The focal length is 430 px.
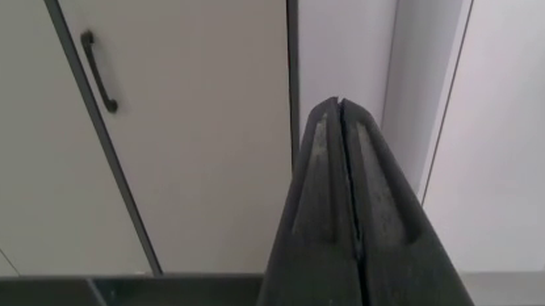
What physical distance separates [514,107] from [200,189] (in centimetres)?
41.0

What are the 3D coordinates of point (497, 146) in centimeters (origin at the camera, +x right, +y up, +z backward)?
(29.1, 0.8, -53.5)

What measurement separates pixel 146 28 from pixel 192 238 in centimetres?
33.6

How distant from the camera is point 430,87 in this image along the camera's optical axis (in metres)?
0.53

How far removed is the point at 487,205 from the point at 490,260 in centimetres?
13.4

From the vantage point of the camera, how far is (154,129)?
520 millimetres

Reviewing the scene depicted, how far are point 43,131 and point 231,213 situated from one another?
10.16 inches

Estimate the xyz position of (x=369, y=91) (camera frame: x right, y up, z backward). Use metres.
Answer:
(0.178, 0.112, -0.769)

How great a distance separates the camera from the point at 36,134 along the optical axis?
0.55 metres

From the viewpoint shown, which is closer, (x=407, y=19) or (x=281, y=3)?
(x=281, y=3)

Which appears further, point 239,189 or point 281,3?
point 239,189

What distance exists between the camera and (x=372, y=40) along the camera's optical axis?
0.70 meters

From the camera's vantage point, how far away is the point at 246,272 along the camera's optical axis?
722 mm

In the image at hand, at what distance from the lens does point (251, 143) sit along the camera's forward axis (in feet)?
1.75

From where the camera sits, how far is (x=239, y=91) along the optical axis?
48.6 centimetres

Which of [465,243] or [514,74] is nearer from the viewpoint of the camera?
[514,74]

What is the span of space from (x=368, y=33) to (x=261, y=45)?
31.2cm

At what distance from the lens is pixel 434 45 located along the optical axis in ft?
1.67

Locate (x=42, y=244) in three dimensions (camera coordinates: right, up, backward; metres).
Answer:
(-0.358, -0.143, -0.705)

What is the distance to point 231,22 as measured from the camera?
0.43 m

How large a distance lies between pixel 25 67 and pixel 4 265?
41.4 centimetres
